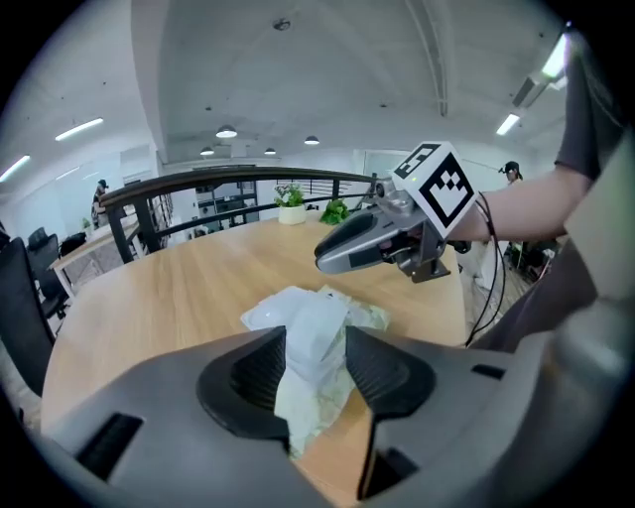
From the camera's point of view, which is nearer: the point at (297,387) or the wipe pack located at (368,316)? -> The point at (297,387)
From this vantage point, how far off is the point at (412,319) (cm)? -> 21.8cm
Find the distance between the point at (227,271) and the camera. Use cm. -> 32.6cm
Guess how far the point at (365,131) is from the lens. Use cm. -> 425.5cm
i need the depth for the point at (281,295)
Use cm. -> 20.7cm
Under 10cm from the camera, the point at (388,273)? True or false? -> False
